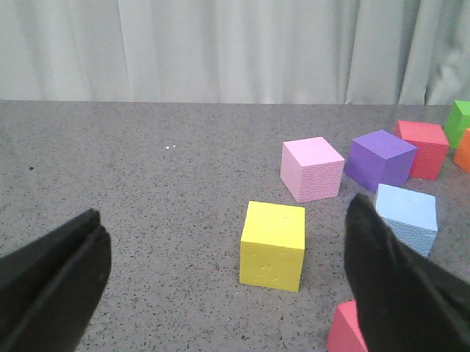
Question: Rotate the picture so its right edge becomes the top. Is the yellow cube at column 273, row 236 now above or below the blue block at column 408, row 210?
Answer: Below

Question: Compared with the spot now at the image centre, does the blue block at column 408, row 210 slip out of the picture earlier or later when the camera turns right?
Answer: Later

